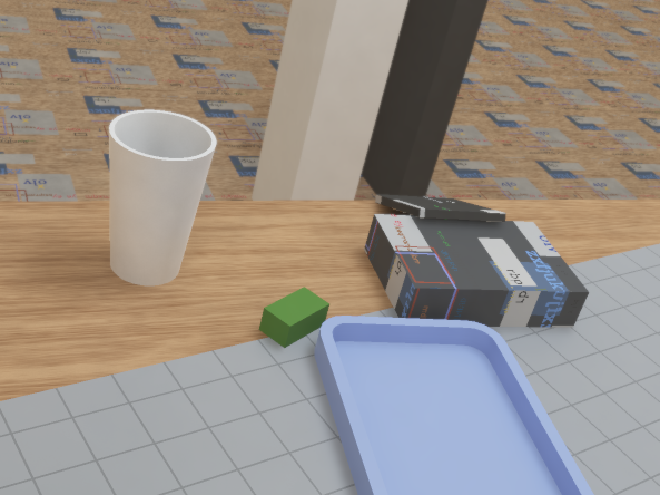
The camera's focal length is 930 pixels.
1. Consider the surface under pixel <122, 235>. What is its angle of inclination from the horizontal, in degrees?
84 degrees
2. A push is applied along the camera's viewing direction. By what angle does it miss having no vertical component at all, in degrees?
32 degrees
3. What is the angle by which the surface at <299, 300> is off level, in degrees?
0 degrees
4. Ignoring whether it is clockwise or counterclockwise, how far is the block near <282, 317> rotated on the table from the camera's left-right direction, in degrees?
51 degrees
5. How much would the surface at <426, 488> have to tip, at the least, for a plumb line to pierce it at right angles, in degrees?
0 degrees
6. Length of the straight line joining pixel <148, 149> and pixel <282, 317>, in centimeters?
15 centimeters
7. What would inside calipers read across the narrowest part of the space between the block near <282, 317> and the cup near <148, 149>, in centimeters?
7 centimeters
